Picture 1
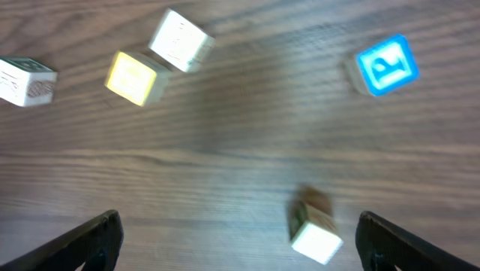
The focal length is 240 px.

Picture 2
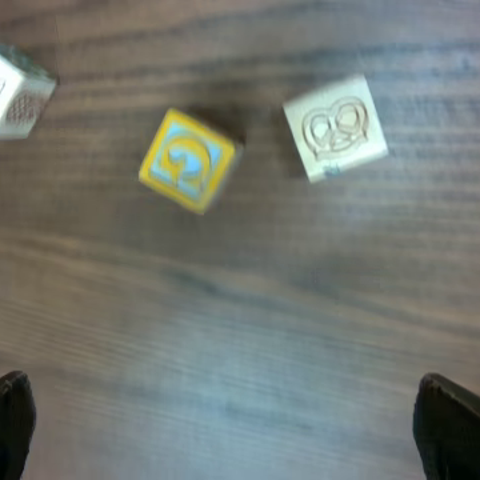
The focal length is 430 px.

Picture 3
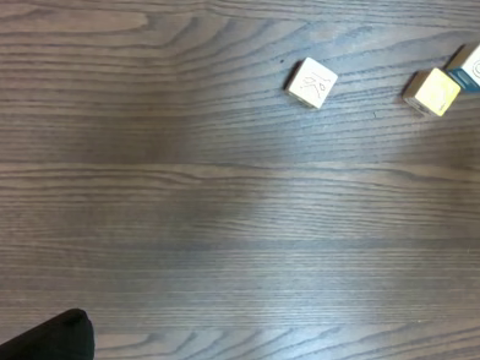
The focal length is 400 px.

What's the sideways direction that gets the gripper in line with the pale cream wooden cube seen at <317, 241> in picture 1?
right
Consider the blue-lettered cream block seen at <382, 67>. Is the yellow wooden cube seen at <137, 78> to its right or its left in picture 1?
left
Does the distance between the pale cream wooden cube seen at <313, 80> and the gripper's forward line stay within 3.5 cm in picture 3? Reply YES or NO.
YES
